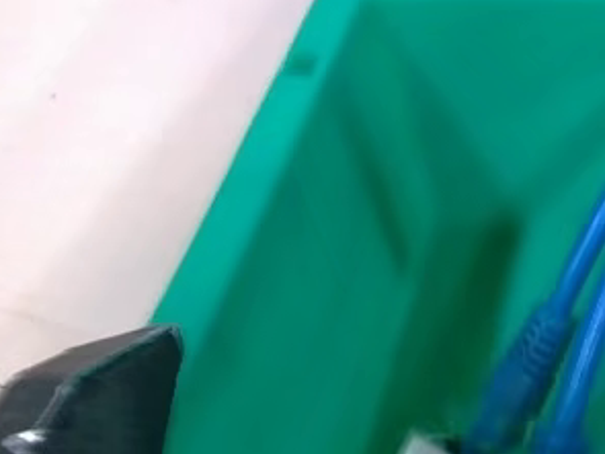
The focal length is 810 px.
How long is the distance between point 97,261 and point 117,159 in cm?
4.1

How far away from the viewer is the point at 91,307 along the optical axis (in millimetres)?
234

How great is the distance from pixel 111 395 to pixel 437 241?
12.8 cm

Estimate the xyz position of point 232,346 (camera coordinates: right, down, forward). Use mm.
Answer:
(-11, 19, 133)

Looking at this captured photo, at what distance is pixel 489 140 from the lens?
183mm

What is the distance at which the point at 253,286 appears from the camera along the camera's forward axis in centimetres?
13.8

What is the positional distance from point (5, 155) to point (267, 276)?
17.7 centimetres

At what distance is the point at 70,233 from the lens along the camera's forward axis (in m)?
0.255

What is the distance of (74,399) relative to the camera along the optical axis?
7.5 cm

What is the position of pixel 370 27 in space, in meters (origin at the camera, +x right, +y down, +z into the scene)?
(0.014, -0.041, 0.170)

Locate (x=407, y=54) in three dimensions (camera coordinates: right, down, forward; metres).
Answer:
(0.023, -0.037, 0.174)

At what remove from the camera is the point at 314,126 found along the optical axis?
6.09 inches

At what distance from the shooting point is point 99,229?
0.829 ft

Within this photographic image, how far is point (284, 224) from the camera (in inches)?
5.79

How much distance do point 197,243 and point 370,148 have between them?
0.050m

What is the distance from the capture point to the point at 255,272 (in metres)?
0.139
